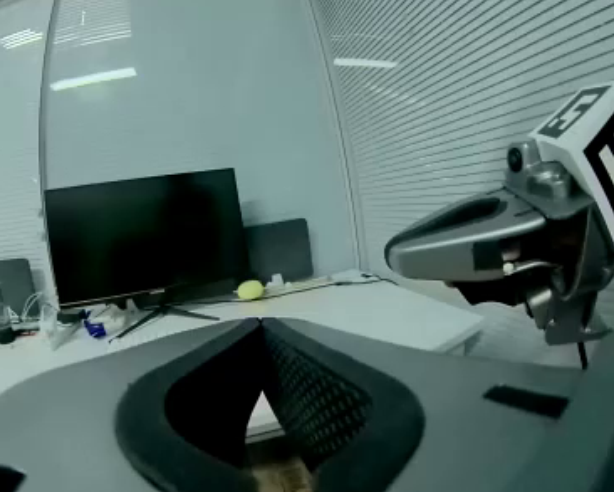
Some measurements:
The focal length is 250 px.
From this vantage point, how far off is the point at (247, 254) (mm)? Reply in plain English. The point at (247, 254) has a depth from the camera of 831 mm.
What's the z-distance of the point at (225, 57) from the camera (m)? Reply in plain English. The range from the camera to the point at (225, 57) is 0.796 m.
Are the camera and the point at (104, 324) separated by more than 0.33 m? yes
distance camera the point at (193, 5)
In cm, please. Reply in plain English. Measured from the camera, the point at (193, 5) is 70.1 cm away.
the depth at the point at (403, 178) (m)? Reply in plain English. The camera is separated from the point at (403, 178) by 0.806 m.
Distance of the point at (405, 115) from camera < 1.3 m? yes
